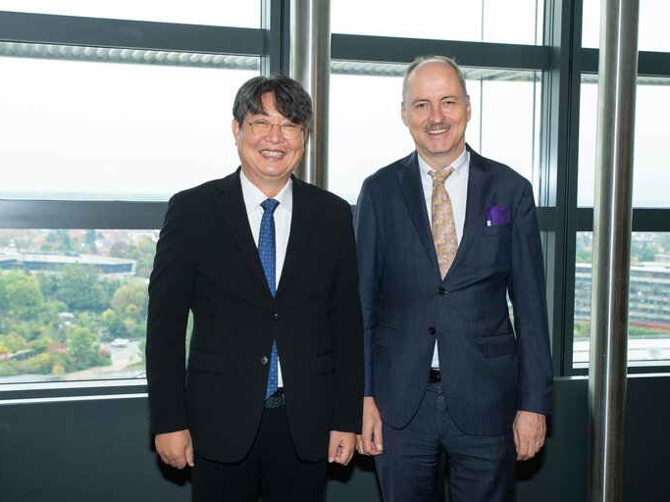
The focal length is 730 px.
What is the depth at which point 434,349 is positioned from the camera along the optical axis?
2240mm

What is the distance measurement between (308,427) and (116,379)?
1547mm

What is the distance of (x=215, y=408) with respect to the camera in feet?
6.56

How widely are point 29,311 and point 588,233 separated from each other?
8.83 feet

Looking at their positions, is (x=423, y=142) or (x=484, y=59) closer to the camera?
(x=423, y=142)

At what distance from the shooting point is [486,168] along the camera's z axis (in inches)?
91.5

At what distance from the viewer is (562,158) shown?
12.0 ft

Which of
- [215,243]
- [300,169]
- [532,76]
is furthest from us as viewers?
[532,76]

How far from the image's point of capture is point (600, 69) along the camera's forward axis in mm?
3361

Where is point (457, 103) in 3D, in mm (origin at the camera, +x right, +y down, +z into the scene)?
(380, -457, 2259)

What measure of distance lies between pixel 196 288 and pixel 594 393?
2.21 metres

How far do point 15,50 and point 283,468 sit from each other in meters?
2.13

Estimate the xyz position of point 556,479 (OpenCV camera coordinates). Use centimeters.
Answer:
(108, 112, 357)

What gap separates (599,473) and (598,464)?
43 mm

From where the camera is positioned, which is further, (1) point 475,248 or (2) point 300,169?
(2) point 300,169

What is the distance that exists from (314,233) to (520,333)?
73cm

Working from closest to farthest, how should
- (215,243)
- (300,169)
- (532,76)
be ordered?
(215,243) → (300,169) → (532,76)

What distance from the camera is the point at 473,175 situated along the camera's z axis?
231 cm

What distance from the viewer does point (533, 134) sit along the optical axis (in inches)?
148

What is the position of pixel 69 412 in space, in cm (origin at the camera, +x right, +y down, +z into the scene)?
(-110, 67, 303)

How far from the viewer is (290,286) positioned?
204 centimetres

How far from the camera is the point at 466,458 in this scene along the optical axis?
88.7 inches

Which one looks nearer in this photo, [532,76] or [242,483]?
[242,483]
